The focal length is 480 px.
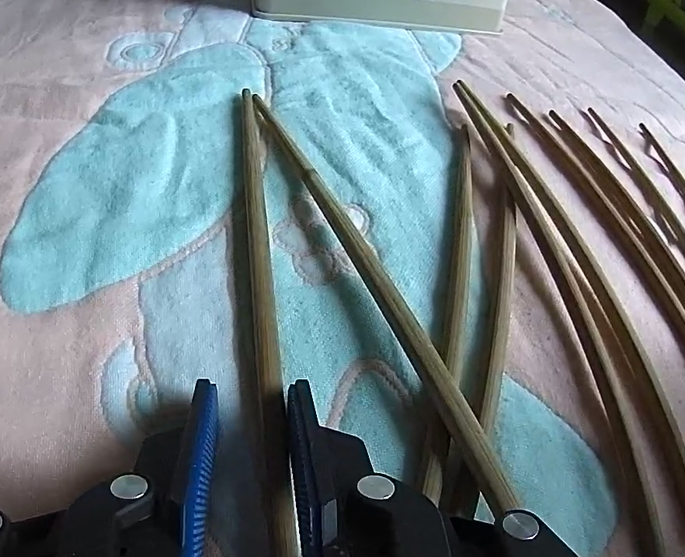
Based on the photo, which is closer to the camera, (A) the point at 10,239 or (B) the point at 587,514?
(B) the point at 587,514

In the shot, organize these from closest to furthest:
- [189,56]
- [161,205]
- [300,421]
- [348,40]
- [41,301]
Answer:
[300,421]
[41,301]
[161,205]
[189,56]
[348,40]

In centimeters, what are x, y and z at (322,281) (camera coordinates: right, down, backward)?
(-0.7, 0.1, -16.0)

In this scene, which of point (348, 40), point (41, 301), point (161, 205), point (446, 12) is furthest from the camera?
point (446, 12)

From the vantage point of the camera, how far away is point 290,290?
6.12 inches

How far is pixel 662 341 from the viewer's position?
0.545ft

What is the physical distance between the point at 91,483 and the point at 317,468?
66mm

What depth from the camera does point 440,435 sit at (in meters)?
0.129

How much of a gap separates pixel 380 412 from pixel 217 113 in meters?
0.154

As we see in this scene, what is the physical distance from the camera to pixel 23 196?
0.161 m

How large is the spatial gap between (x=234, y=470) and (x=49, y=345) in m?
0.069

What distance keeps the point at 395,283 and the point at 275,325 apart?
45 mm

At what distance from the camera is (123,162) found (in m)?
0.180

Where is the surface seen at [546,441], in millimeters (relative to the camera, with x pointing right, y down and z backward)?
(65, 50, -134)

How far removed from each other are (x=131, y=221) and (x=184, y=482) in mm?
115

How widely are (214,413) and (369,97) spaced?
180 millimetres

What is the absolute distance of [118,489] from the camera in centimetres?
7.0

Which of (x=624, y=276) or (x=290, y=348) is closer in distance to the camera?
(x=290, y=348)

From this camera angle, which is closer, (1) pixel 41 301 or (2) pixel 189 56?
(1) pixel 41 301

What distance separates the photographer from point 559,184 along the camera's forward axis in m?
0.215

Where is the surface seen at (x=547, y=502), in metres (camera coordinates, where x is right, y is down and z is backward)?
(0.064, 0.065, -0.122)

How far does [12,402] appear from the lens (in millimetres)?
112

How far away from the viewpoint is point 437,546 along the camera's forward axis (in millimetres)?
66
